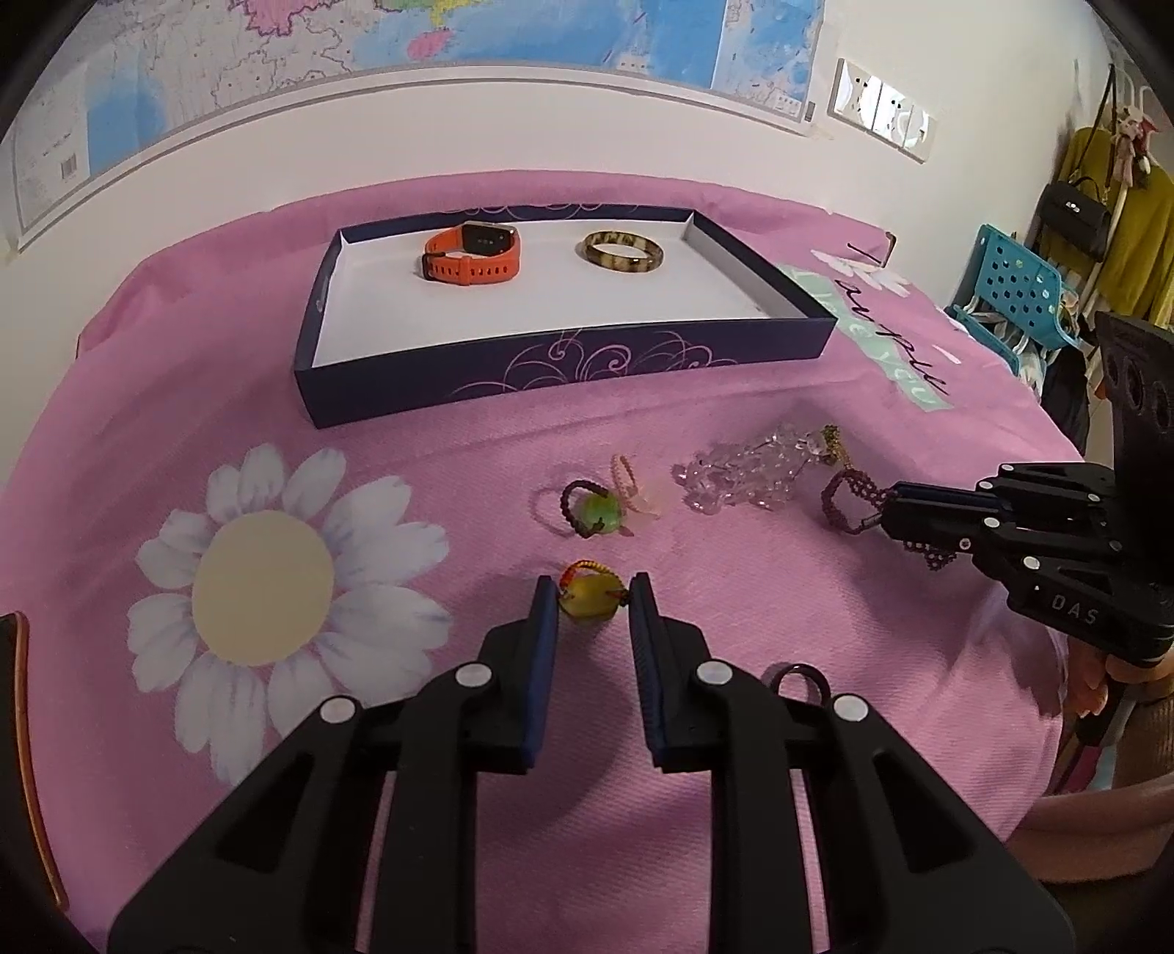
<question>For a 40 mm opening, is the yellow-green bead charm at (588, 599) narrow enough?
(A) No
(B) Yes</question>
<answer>(B)</answer>
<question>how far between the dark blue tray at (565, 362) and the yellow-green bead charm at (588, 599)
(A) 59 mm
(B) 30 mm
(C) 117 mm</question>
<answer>(C)</answer>
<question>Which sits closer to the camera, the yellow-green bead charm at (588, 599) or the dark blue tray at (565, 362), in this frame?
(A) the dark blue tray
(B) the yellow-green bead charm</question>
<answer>(B)</answer>
